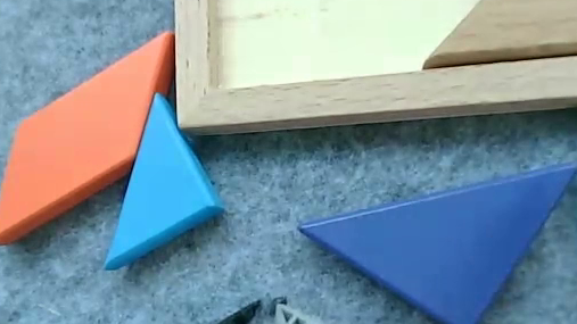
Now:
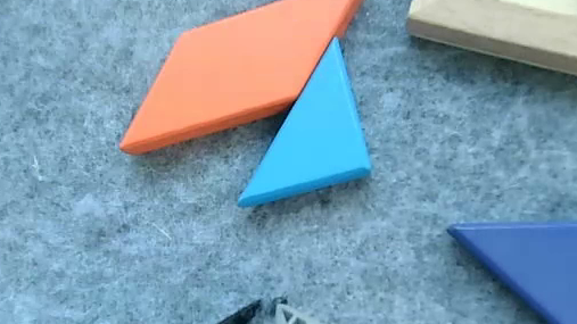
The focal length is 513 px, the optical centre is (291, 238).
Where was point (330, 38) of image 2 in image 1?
[152, 95]
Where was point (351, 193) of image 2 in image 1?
[212, 231]
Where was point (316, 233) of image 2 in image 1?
[190, 276]
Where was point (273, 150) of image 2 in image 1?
[126, 209]
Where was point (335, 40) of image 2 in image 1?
[157, 95]
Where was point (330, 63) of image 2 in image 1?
[157, 116]
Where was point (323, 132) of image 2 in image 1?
[166, 182]
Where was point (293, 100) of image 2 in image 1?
[132, 160]
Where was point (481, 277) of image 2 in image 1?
[347, 280]
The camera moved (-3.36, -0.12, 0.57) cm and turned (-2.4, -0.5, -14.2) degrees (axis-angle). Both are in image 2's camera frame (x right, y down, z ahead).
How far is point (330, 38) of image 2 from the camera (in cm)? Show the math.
Match in image 1: (152, 95)
Lens distortion: small
With the camera's turn undone = (152, 95) rotated by (2.4, 0.5, 14.2) degrees = (197, 42)
Parallax in x = 197 - 330 = -133 px
Pixels from centre = 197 - 291 = -94 px
Depth = (focal length × move right - pixels from centre × move ahead) / parallax = (513 × (-3.36) - (-94) × 0.57) / (-133) = (-1723.68 - (-53.58)) / (-133) = -1670.1 / (-133) = 12.6 cm
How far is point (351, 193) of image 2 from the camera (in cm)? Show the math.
Match in image 1: (212, 231)
Lens distortion: small
With the camera's turn undone = (212, 231) rotated by (2.4, 0.5, 14.2) degrees = (223, 191)
Parallax in x = 223 - 351 = -128 px
Pixels from centre = 223 - 291 = -68 px
Depth = (focal length × move right - pixels from centre × move ahead) / parallax = (513 × (-3.36) - (-68) × 0.57) / (-128) = (-1723.68 - (-38.76)) / (-128) = -1684.92 / (-128) = 13.2 cm
